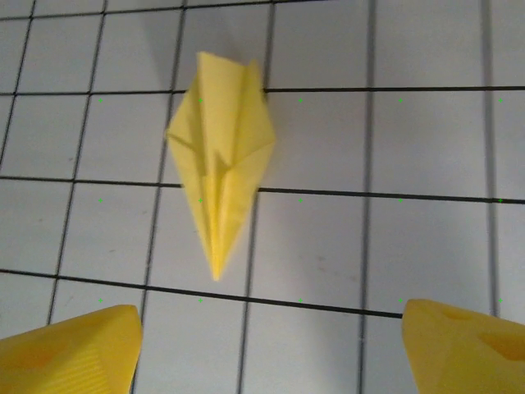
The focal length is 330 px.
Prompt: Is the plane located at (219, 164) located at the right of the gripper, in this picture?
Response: No.

